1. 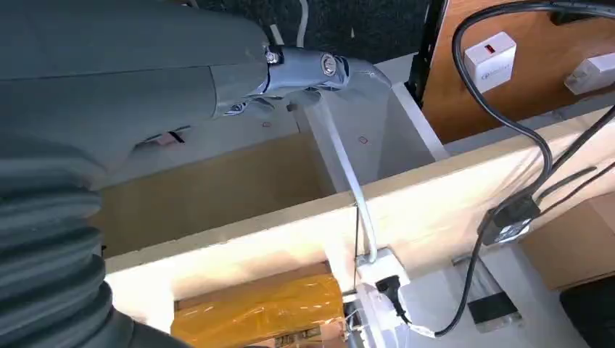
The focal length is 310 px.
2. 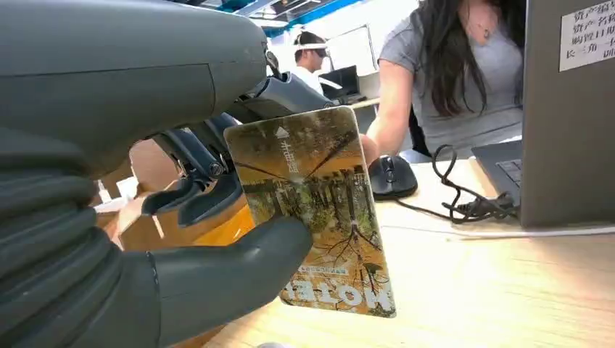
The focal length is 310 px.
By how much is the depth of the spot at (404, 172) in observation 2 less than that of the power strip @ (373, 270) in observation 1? 6.3 in
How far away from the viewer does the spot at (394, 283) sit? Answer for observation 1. 22.0 in
